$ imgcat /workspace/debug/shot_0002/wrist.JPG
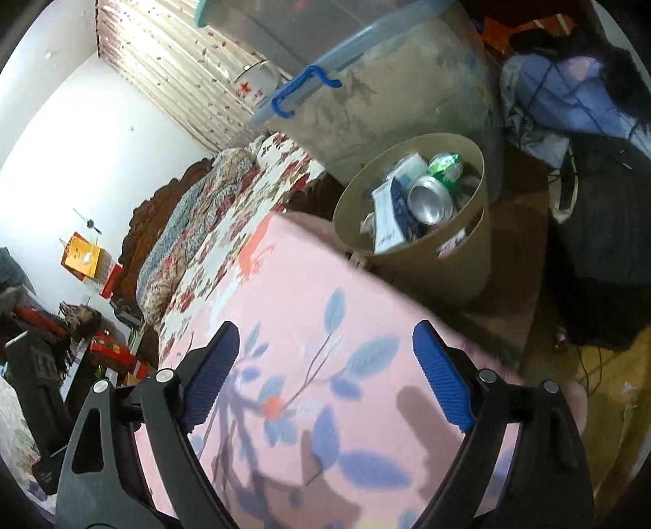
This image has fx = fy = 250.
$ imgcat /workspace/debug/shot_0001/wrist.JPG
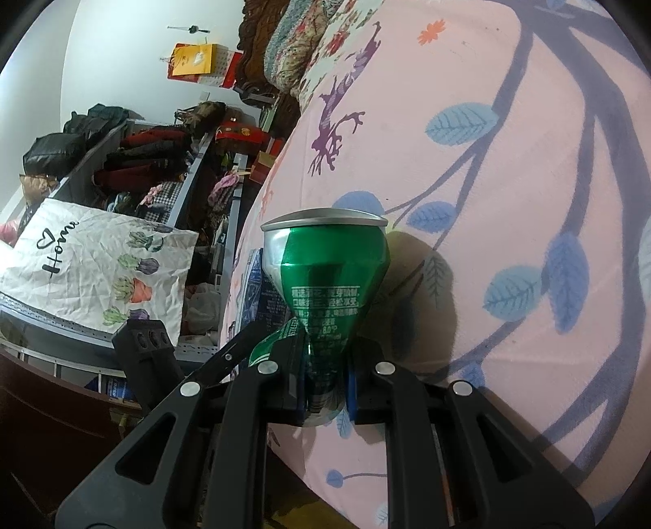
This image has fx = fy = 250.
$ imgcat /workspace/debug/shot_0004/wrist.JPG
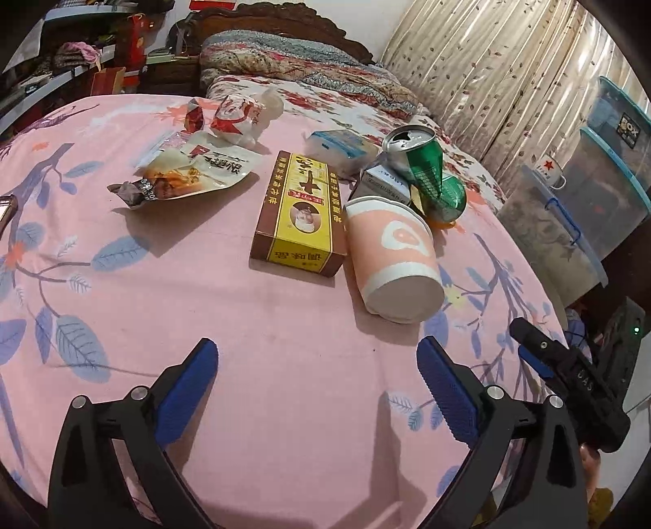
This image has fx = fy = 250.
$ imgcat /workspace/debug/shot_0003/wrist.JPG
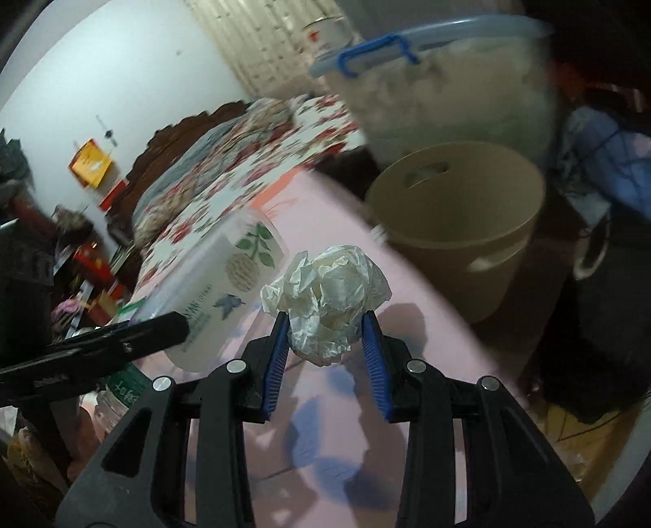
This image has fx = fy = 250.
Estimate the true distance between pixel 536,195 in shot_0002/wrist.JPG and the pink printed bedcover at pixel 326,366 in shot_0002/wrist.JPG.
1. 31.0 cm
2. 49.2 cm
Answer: 2. 49.2 cm
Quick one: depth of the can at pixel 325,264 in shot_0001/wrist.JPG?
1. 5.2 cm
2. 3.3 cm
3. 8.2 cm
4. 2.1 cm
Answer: 3. 8.2 cm
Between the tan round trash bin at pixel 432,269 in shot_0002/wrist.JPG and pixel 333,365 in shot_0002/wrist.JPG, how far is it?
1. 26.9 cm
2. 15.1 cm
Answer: 2. 15.1 cm
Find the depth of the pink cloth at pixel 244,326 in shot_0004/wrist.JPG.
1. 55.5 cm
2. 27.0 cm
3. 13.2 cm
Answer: 3. 13.2 cm
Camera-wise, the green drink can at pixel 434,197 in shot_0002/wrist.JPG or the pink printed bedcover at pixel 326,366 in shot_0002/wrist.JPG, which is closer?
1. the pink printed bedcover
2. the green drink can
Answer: 1. the pink printed bedcover
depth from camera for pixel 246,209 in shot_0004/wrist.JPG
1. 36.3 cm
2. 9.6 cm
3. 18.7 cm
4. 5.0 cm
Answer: 3. 18.7 cm
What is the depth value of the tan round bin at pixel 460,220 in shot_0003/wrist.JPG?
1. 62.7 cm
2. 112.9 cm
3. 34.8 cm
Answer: 3. 34.8 cm
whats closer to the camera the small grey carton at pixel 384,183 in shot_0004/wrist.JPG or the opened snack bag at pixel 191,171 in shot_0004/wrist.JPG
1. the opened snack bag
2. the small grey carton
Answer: 1. the opened snack bag
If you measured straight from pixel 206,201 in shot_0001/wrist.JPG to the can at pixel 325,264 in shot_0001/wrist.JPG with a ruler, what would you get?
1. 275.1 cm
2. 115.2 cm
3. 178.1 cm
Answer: 3. 178.1 cm
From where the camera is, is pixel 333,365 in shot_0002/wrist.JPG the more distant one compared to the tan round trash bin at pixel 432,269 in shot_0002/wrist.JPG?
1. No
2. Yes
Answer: 1. No
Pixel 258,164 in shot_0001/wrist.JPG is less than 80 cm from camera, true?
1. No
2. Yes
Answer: 1. No
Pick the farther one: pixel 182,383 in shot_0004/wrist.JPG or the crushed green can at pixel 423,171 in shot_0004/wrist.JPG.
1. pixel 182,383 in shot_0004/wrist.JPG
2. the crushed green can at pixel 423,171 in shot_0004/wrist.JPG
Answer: 2. the crushed green can at pixel 423,171 in shot_0004/wrist.JPG
